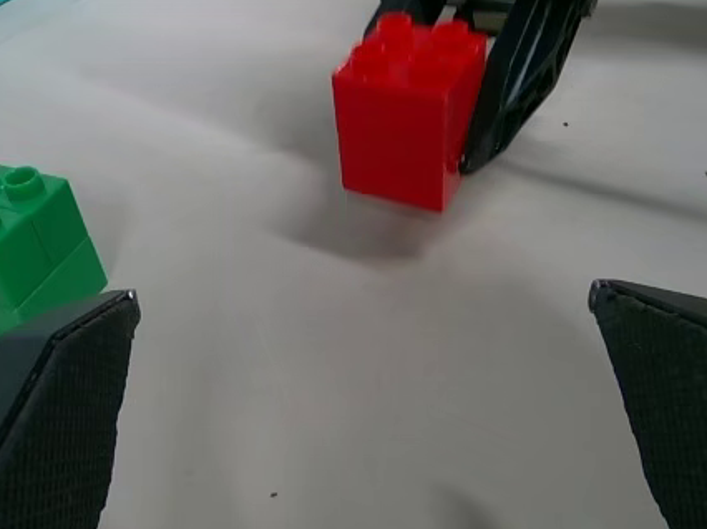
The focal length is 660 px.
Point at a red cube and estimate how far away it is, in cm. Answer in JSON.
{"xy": [405, 87], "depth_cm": 15.1}
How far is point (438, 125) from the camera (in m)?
0.153
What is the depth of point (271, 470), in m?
0.133
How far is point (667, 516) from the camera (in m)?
0.081
